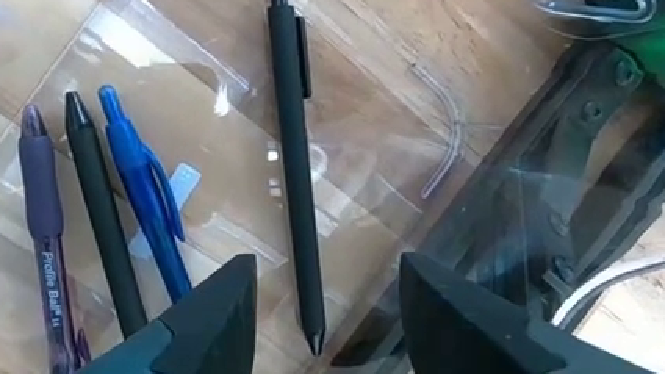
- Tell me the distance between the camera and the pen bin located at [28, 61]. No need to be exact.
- 17cm
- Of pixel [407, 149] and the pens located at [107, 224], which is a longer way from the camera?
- pixel [407, 149]
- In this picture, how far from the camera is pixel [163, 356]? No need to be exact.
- 6cm
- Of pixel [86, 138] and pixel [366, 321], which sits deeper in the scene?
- pixel [366, 321]
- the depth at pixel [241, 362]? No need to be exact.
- 8cm
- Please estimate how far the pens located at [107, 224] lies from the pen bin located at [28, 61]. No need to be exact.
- 6cm
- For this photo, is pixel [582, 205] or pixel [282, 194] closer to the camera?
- pixel [282, 194]
